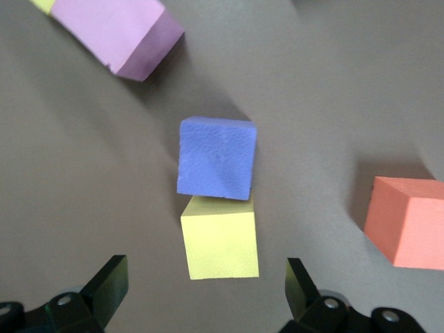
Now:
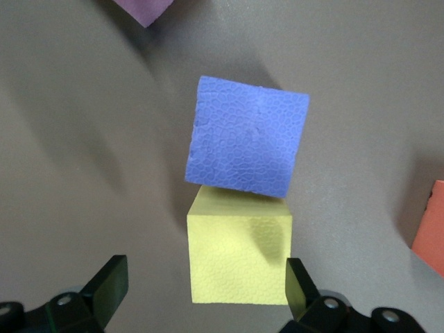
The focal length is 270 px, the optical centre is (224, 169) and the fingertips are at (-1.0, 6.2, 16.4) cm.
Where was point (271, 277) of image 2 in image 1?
[244, 257]
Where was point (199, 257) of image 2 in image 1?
[192, 245]
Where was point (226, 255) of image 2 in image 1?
[211, 243]
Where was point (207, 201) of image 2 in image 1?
[196, 205]
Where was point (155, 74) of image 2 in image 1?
[152, 113]
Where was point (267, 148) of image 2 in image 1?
[231, 166]
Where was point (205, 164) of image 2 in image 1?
[190, 181]
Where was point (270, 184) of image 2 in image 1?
[236, 191]
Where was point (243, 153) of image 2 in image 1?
[215, 171]
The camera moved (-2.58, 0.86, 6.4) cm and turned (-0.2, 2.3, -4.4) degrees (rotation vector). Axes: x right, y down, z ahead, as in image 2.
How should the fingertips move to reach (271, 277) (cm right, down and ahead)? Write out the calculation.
In image 1: (244, 257)
Lens distortion: small
Without the rotation = (244, 257) rotated by (0.2, -2.3, 4.4) degrees = (226, 257)
Shift in x = 226 − 271 = -45 px
Pixels from centre = 226 − 224 = 2 px
Depth = (focal length × move right − pixels from centre × move ahead) ÷ shift = (270 × (-2.58) − 2 × 6.4) ÷ (-45) = (-696.6 − 12.8) ÷ (-45) = -709.4 ÷ (-45) = 15.8 cm
Right of the camera = (x − centre x) × depth ÷ focal length = (271 − 224) × 15.8 ÷ 270 = 2.8 cm
Down from the camera = (y − centre y) × depth ÷ focal length = (277 − 169) × 15.8 ÷ 270 = 6.3 cm
From the fingertips = (right, down, depth) − fingertips = (2.8, 6.3, 15.8) − (-1.0, 6.2, 16.4) = (3.8, 0.1, -0.6) cm
Between the fingers? maybe
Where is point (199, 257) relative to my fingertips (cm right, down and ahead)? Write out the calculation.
In image 1: (192, 245)
Lens distortion: small
Without the rotation = (192, 245) rotated by (0.2, -2.3, 4.4) degrees = (175, 241)
Shift in x = 175 − 199 = -24 px
Pixels from centre = 175 − 224 = -49 px
Depth = (focal length × move right − pixels from centre × move ahead) ÷ shift = (270 × (-2.58) − (-49) × 6.4) ÷ (-24) = (-696.6 − (-313.6)) ÷ (-24) = -383 ÷ (-24) = 16.0 cm
Right of the camera = (x − centre x) × depth ÷ focal length = (199 − 224) × 16.0 ÷ 270 = -1.5 cm
Down from the camera = (y − centre y) × depth ÷ focal length = (257 − 169) × 16.0 ÷ 270 = 5.2 cm
From the fingertips = (right, down, depth) − fingertips = (-1.5, 5.2, 16.0) − (-1.0, 6.2, 16.4) = (-0.5, -1.0, -0.4) cm
Between the fingers? maybe
